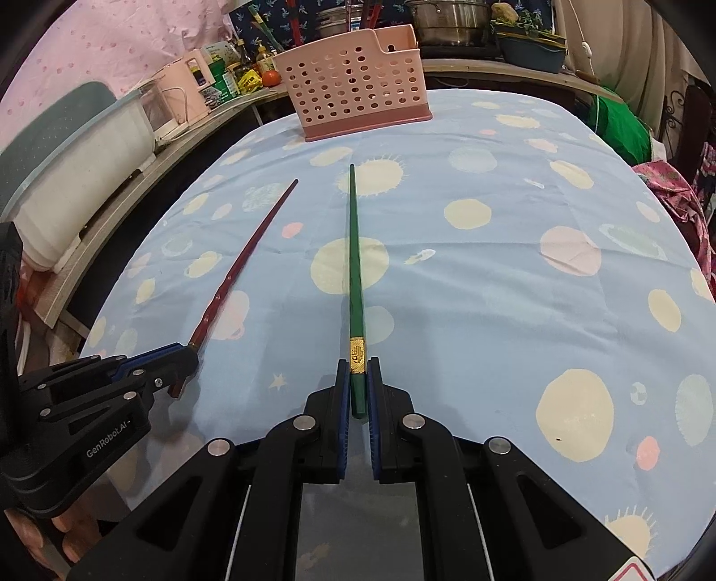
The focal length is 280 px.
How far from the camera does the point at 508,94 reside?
1.193 ft

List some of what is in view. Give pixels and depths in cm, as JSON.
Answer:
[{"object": "green chopstick", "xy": [355, 268], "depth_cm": 16.6}]

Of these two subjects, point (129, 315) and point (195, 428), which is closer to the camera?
point (195, 428)

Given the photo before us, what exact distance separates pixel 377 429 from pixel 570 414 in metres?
0.098

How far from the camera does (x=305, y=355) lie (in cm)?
15.0

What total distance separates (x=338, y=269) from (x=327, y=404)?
11.1cm

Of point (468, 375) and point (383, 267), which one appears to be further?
point (383, 267)

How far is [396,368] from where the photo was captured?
13.4 cm

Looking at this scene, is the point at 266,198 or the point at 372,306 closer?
the point at 372,306

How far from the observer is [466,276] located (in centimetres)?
15.3

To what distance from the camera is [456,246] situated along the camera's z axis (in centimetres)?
16.8

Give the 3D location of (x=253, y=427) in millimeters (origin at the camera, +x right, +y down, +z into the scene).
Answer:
(-57, 68, 131)

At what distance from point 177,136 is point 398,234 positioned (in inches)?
27.96

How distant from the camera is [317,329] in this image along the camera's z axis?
0.158 meters

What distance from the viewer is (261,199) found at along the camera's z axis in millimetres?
273

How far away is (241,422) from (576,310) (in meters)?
0.198

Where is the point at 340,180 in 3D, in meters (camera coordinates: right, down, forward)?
(-0.019, -0.117, 0.251)

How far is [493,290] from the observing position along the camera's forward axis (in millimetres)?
144
